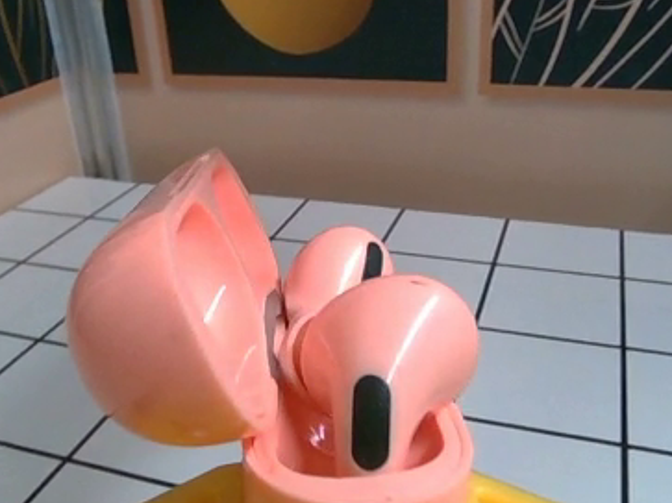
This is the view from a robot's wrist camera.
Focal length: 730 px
Is the pinkish-red curved earbud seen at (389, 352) thinner than 4 centimeters in width?
yes
When the lid is moved to the pinkish-red curved earbud, does it go right or left in the photo?
right
